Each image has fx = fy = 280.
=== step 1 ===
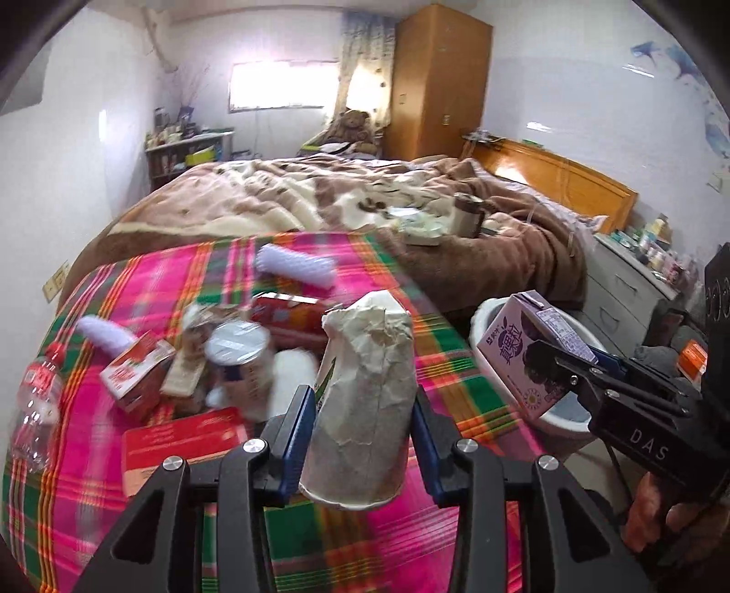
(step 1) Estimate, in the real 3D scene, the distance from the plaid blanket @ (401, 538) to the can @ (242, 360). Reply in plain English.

Between the plaid blanket @ (401, 538) and the can @ (242, 360), the distance is 6.5 inches.

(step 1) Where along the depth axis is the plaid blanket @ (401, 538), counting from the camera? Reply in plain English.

The range from the camera to the plaid blanket @ (401, 538) is 5.7 inches.

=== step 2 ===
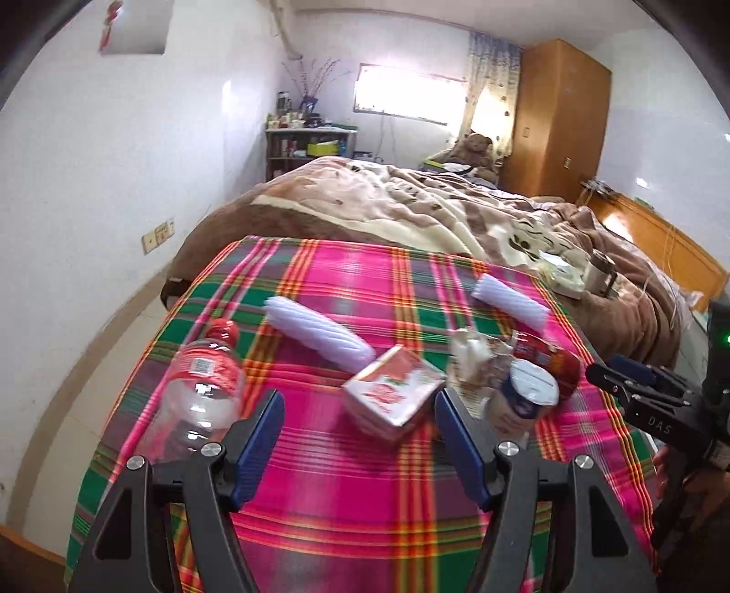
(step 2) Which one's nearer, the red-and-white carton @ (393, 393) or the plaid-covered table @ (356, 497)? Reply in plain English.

Between the red-and-white carton @ (393, 393) and the plaid-covered table @ (356, 497), the lens is nearest to the plaid-covered table.

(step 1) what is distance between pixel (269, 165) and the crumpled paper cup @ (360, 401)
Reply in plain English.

The direct distance between pixel (269, 165) and the crumpled paper cup @ (360, 401) works out to 55.1 inches.

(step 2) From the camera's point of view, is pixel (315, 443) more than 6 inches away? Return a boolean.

true

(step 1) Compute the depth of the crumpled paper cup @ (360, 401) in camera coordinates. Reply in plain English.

The depth of the crumpled paper cup @ (360, 401) is 3.8 inches.

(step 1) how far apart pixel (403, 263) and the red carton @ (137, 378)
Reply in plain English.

A straight line from pixel (403, 263) to the red carton @ (137, 378) would be 22.0 inches long.

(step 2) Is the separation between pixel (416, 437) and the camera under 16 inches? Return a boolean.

true

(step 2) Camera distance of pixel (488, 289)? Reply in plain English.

From where the picture was taken, pixel (488, 289) is about 13.5 inches away.

